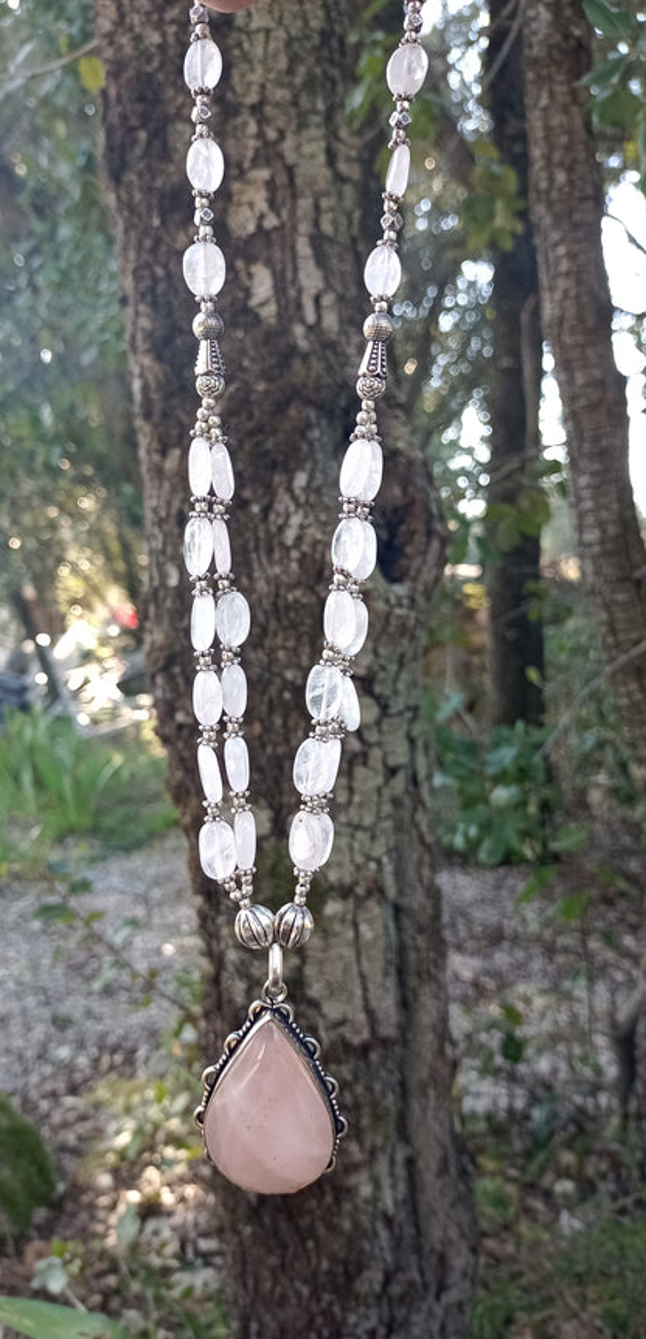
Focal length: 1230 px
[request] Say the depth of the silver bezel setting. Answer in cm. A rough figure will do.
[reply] 26
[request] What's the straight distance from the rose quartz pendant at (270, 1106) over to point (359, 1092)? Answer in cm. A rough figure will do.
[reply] 5
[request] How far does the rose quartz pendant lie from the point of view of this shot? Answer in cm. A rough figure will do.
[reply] 25
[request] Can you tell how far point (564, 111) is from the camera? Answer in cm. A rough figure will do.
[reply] 33
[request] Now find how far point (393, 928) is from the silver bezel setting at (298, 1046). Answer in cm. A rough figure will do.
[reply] 5
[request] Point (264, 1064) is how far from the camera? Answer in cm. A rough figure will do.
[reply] 26
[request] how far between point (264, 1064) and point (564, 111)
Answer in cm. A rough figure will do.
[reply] 26
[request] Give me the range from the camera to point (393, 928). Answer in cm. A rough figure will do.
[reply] 30
